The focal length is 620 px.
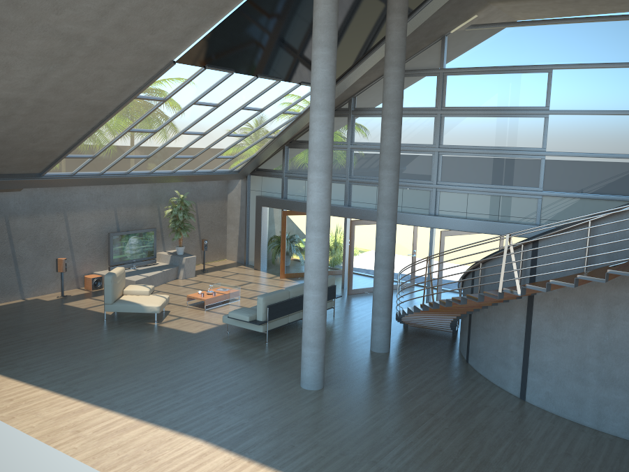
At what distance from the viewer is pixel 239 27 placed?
10.5m

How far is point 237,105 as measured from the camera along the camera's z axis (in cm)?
1377

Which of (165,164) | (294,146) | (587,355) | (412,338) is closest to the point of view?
(587,355)

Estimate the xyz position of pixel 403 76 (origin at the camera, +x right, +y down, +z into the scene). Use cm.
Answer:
(160, -288, 1113)

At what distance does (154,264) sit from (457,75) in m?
9.62

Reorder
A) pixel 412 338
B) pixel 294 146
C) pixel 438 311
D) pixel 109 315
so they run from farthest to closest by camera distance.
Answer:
pixel 294 146 → pixel 109 315 → pixel 412 338 → pixel 438 311

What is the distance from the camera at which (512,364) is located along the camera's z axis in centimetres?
1001

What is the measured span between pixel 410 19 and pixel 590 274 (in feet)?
23.4

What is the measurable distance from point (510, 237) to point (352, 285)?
27.2 feet

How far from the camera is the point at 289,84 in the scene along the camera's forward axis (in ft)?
45.1

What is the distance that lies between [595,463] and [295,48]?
28.6 feet

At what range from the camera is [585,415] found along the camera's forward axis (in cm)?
896

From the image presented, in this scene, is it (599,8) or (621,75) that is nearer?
(621,75)

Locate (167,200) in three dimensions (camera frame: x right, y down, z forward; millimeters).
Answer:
(-4302, -1035, 18108)

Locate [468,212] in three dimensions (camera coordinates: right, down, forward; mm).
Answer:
(3653, -555, 14690)

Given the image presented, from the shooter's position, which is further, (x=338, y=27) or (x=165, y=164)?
(x=165, y=164)

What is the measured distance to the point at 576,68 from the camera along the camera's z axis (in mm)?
13178

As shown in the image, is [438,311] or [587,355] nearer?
[587,355]

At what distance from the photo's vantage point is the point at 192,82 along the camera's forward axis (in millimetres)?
11804

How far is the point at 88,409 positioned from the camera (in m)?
8.89

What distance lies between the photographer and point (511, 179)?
46.3 ft

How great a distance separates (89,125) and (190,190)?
6.88m

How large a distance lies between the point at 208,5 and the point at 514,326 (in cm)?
699
